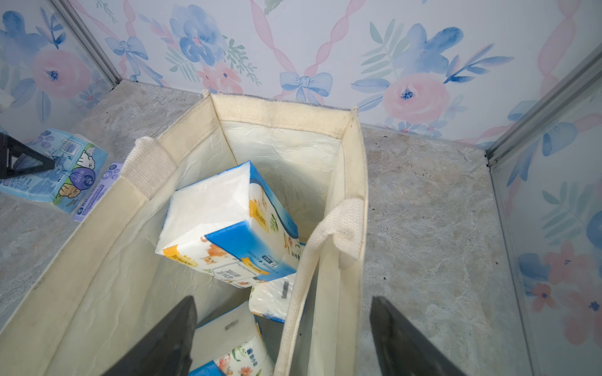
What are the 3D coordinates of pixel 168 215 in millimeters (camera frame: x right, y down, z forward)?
(-110, 24, 195)

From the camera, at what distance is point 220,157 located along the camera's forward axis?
0.24 m

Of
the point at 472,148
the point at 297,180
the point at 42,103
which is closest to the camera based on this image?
the point at 297,180

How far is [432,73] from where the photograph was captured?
0.46 metres

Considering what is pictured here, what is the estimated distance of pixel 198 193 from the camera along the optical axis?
0.637 ft

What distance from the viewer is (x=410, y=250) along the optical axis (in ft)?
1.36

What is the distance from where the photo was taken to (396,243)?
1.383 feet

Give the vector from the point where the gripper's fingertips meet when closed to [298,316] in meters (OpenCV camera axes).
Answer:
(0.006, 0.022, 0.031)

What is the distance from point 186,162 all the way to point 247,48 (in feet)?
1.50

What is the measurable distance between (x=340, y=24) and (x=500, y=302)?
22.68 inches

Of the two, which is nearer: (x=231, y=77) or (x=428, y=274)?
(x=428, y=274)

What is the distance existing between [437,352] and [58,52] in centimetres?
99.1

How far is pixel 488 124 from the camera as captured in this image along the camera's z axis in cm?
50.9

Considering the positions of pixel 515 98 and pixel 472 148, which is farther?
pixel 472 148

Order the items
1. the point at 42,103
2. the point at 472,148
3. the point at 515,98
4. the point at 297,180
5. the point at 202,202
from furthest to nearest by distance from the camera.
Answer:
the point at 42,103, the point at 472,148, the point at 515,98, the point at 297,180, the point at 202,202

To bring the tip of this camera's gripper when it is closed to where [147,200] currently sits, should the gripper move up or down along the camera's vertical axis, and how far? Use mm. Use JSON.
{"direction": "up", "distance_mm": 41}

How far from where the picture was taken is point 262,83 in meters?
0.60

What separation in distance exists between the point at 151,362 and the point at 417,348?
0.08m

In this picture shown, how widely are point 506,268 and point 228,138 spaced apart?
53.9 centimetres

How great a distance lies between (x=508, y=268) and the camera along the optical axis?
0.40 m

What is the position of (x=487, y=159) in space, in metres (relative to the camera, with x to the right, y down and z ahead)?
(0.514, -0.068, 0.540)

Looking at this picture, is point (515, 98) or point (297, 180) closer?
point (297, 180)

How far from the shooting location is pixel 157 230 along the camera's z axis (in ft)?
0.66

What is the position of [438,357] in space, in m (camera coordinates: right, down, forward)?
(0.044, 0.046, 0.061)

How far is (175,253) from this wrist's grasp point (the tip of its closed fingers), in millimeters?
127

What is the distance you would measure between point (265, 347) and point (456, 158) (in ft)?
1.91

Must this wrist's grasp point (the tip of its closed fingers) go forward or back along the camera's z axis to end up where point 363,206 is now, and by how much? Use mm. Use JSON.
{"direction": "forward", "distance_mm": 53}
